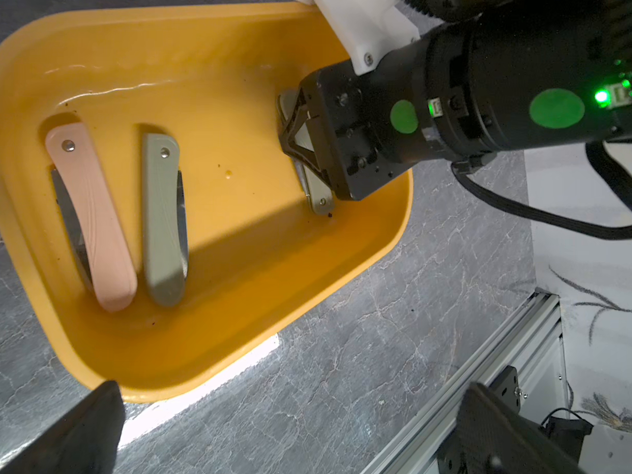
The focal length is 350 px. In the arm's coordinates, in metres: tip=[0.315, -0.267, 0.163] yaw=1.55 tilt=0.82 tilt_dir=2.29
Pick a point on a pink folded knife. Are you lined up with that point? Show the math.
Pink folded knife: at (92, 221)
Where the gripper would land if lowered straight down: (138, 304)
Gap right in the picture ≈ -0.026 m
Gap up in the picture ≈ 0.046 m
Picture right, in the arm's axes = (cos(yaw), sin(yaw)) = (cos(1.55), sin(1.55)) = (0.021, 1.000)
Picture up, in the arm's axes = (-sin(yaw), cos(yaw)) = (-1.000, 0.021)
Move = gap right · picture right + gap up · picture up = -0.026 · (0.021, 1.000) + 0.046 · (-1.000, 0.021) = (-0.047, -0.025) m
New position = tip + move = (0.315, -0.267) + (-0.047, -0.025) = (0.268, -0.292) m
Distance to move = √((-0.047)² + (-0.025)²) = 0.053 m
Lined up (within 0.02 m)? 0.053 ≥ 0.02, so no
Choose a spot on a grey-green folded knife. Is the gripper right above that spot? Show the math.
Grey-green folded knife: at (164, 221)
Where the gripper would land if lowered straight down: (138, 304)
Gap right in the picture ≈ 0.013 m
Gap up in the picture ≈ 0.047 m
Picture right, in the arm's axes = (cos(yaw), sin(yaw)) = (cos(1.55), sin(1.55)) = (0.021, 1.000)
Picture up, in the arm's axes = (-sin(yaw), cos(yaw)) = (-1.000, 0.021)
Move = gap right · picture right + gap up · picture up = 0.013 · (0.021, 1.000) + 0.047 · (-1.000, 0.021) = (-0.047, 0.014) m
New position = tip + move = (0.315, -0.267) + (-0.047, 0.014) = (0.268, -0.253) m
Distance to move = √((-0.047)² + 0.014²) = 0.049 m
Lined up (within 0.02 m)? 0.049 ≥ 0.02, so no
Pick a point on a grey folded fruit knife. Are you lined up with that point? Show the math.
Grey folded fruit knife: at (314, 196)
Where the gripper would land if lowered straight down: (138, 304)
Gap right in the picture ≈ 0.137 m
Gap up in the picture ≈ 0.066 m
Picture right, in the arm's axes = (cos(yaw), sin(yaw)) = (cos(1.55), sin(1.55)) = (0.021, 1.000)
Picture up, in the arm's axes = (-sin(yaw), cos(yaw)) = (-1.000, 0.021)
Move = gap right · picture right + gap up · picture up = 0.137 · (0.021, 1.000) + 0.066 · (-1.000, 0.021) = (-0.063, 0.138) m
New position = tip + move = (0.315, -0.267) + (-0.063, 0.138) = (0.252, -0.129) m
Distance to move = √((-0.063)² + 0.138²) = 0.152 m
Lined up (within 0.02 m)? 0.152 ≥ 0.02, so no
